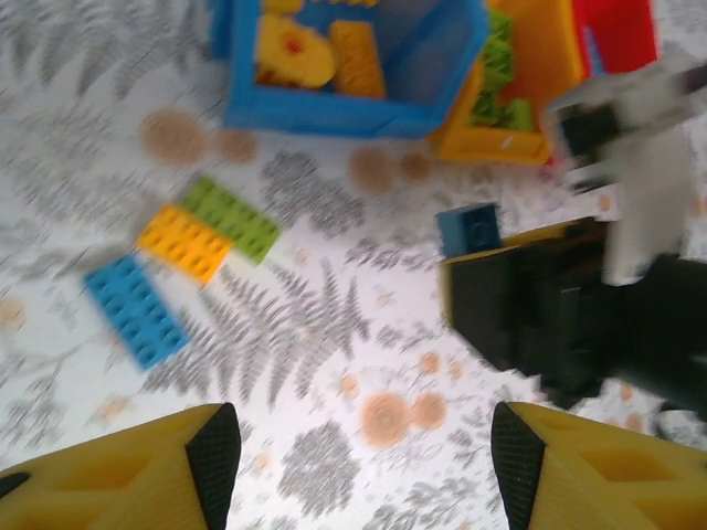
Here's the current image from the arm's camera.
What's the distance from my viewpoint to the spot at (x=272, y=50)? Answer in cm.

28.4 cm

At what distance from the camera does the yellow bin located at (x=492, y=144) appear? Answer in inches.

14.0 in

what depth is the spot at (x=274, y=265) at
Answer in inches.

12.0 in

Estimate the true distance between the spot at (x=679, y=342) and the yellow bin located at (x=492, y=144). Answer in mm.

244 mm

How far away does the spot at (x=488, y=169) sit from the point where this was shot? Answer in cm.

40.2 cm

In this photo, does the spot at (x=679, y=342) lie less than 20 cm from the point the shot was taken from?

yes

